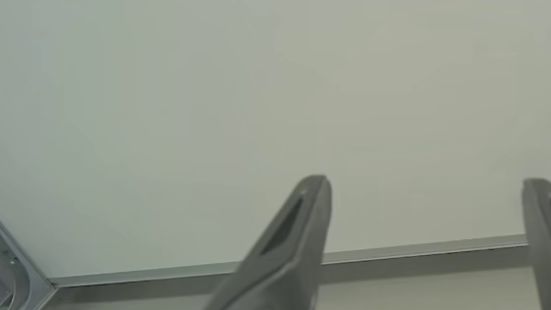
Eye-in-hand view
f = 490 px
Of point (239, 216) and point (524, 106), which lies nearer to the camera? point (524, 106)
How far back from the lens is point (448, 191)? The depth is 54.4 cm.
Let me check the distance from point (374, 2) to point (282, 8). The distance is about 9.2 cm.
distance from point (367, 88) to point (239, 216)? Just about 25.6 cm.
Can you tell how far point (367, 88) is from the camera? Somewhere near 50.5 cm.
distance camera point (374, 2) It's 45.4 cm away.
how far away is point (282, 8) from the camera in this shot Roughly 48.6 cm.
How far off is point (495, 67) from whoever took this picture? I'd say 44.7 cm.
